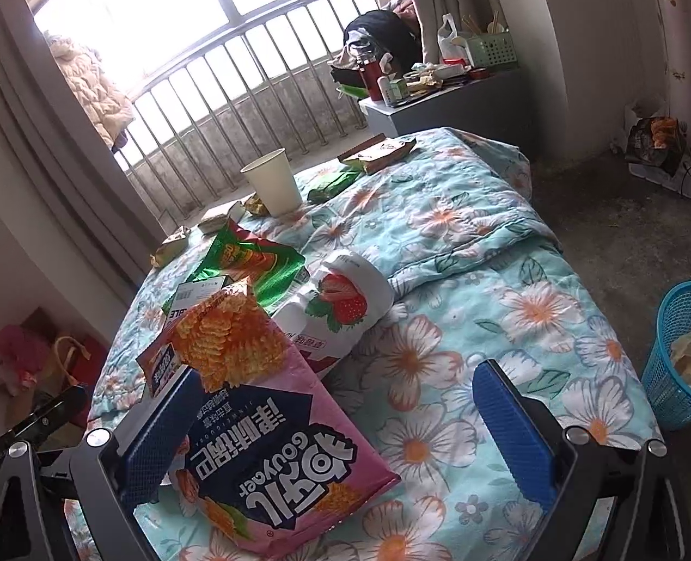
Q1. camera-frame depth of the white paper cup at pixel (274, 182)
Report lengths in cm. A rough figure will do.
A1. 44 cm.

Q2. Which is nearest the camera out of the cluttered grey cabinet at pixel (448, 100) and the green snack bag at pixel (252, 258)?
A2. The green snack bag.

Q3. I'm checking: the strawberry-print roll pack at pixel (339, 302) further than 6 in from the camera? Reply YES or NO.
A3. YES.

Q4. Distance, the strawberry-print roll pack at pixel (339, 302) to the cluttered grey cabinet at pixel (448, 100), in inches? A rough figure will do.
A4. 39 in.

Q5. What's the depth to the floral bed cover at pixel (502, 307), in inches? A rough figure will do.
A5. 9 in.

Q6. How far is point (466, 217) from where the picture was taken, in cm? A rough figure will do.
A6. 31 cm.

